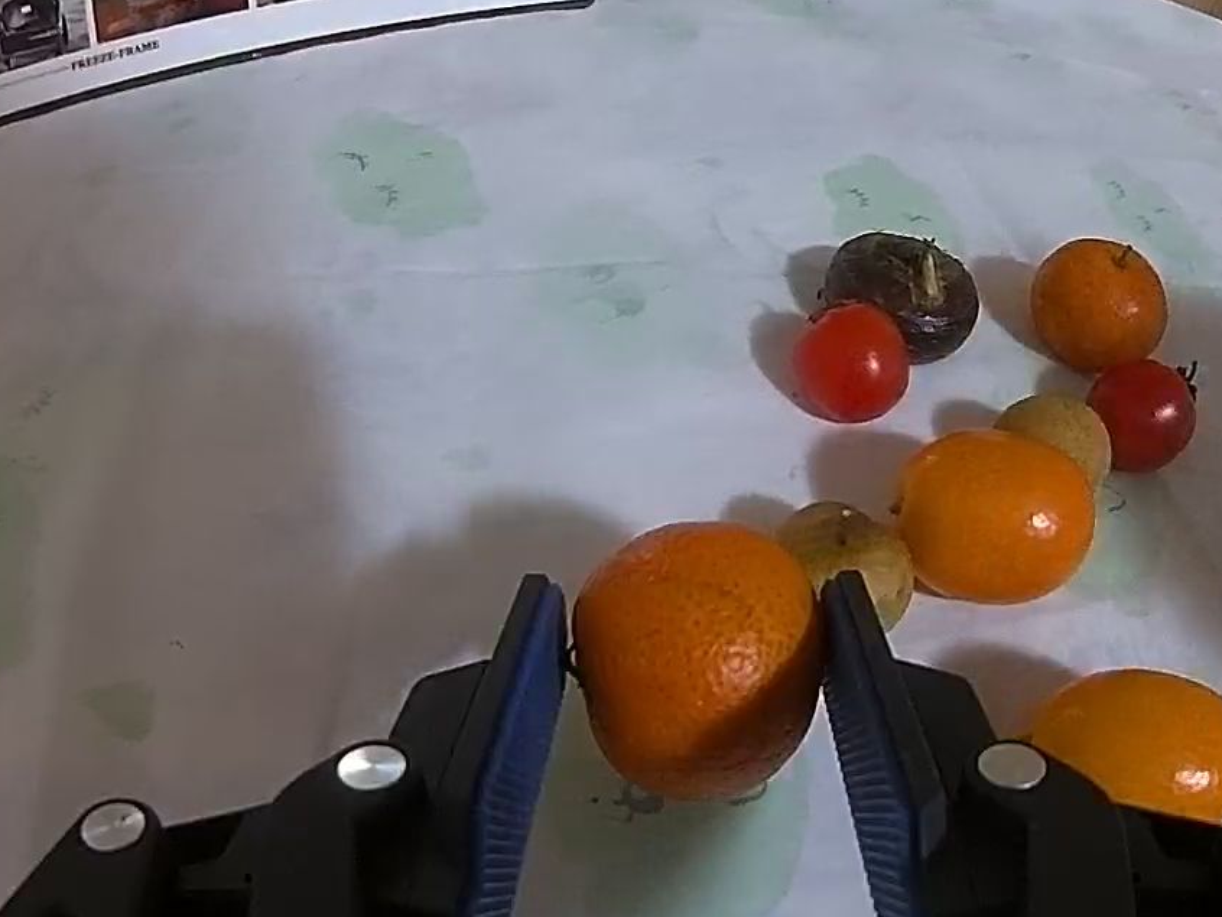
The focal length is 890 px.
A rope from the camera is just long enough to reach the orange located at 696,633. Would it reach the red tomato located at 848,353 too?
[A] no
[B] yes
A

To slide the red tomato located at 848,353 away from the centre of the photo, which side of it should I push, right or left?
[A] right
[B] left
B

